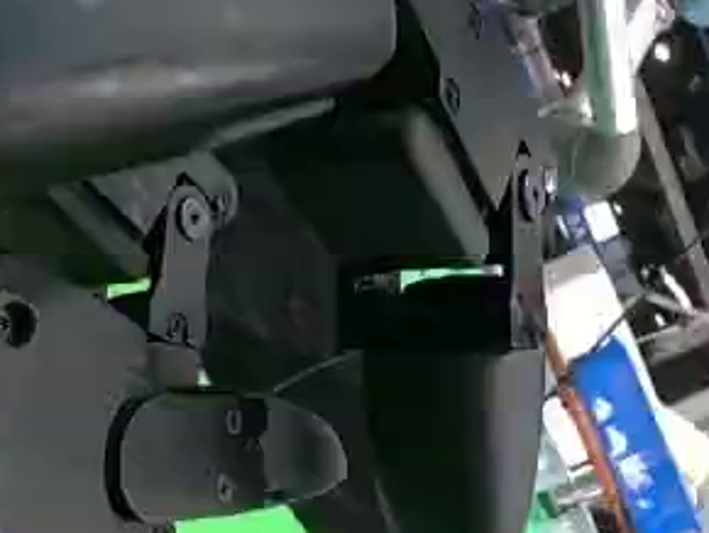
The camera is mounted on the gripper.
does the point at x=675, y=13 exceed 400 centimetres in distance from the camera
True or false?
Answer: false
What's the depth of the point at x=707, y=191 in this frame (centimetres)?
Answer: about 591.1 centimetres
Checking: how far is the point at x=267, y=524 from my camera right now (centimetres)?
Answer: about 56.2 centimetres
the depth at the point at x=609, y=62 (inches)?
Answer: about 58.2 inches
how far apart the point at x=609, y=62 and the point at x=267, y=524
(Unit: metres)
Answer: about 1.119 metres
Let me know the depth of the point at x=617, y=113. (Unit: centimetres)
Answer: about 152.0 centimetres
